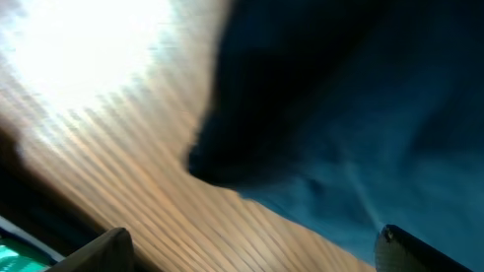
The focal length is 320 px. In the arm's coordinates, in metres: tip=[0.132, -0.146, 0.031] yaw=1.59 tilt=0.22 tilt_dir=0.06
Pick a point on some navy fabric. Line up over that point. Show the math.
Navy fabric: pixel (386, 121)
Spot straight below the gripper: (251, 146)
Error right in the picture: about 0.050 m
Error up in the picture: about 0.014 m
Picture right, in the arm's axes = (cos(yaw), sin(yaw)) = (cos(1.59), sin(1.59)) = (-0.019, 1.000)
Picture up, in the arm's axes = (-sin(yaw), cos(yaw)) = (-1.000, -0.019)
Move = error right * picture right + error up * picture up = 0.050 * (-0.019, 1.000) + 0.014 * (-1.000, -0.019) = (-0.015, 0.050) m
Goal = tip + move = (0.132, -0.146) + (-0.015, 0.050) = (0.117, -0.096) m
Length of the move = sqrt((-0.015)^2 + 0.050^2) = 0.052 m
Lined up before moving (within 0.02 m)? 0.052 >= 0.02, so no
